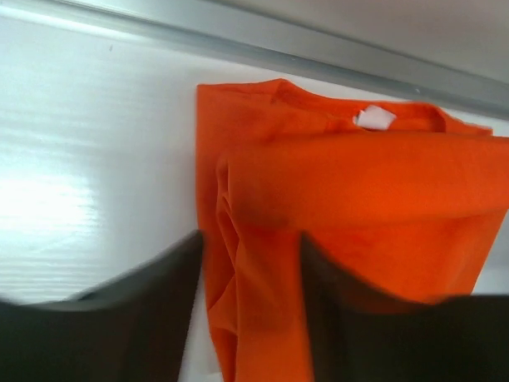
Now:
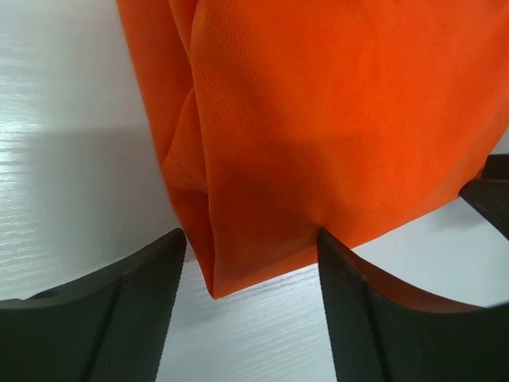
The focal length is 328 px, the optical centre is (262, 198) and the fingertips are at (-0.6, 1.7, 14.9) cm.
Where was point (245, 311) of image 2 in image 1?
out of view
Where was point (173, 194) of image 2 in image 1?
[213, 331]
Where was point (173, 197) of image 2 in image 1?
[212, 333]
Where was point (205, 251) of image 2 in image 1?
[226, 372]
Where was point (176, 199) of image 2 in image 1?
[215, 334]
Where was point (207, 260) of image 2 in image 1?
[227, 379]
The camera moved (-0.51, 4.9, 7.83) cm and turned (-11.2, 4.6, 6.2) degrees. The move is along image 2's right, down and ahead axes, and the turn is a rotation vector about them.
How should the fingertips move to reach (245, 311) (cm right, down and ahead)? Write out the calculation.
In image 1: out of view, so can't triangulate
Depth by eye ≈ 18.4 cm
Right of the camera = (x − centre x) × depth / focal length = (245 − 262) × 18.4 / 328 = -1.0 cm
Down from the camera = (y − centre y) × depth / focal length = (311 − 198) × 18.4 / 328 = 6.3 cm
From the fingertips = (right, down, depth) − fingertips = (-1.0, 6.3, 18.4) − (-0.6, 1.7, 14.9) = (-0.4, 4.6, 3.5) cm
Would closing now pinch that exact spot? no
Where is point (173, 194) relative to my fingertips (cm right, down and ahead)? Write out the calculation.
In image 1: (213, 331)
Lens distortion: small
Without the rotation = (213, 331) rotated by (11.2, -4.6, -6.2) degrees = (200, 268)
Parallax in y = 268 − 194 = 74 px
Pixels from centre = 268 − 198 = 70 px
Depth = (focal length × move down − pixels from centre × move ahead) / parallax = (328 × 4.9 − 70 × 7.83) / 74 = (1607.2 − 548.1) / 74 = 1059.1 / 74 = 14.3 cm
Right of the camera = (x − centre x) × depth / focal length = (173 − 262) × 14.3 / 328 = -3.9 cm
Down from the camera = (y − centre y) × depth / focal length = (194 − 198) × 14.3 / 328 = -0.2 cm
From the fingertips = (right, down, depth) − fingertips = (-3.9, -0.2, 14.3) − (-0.6, 1.7, 14.9) = (-3.3, -1.9, -0.6) cm
Would closing now pinch that exact spot? maybe
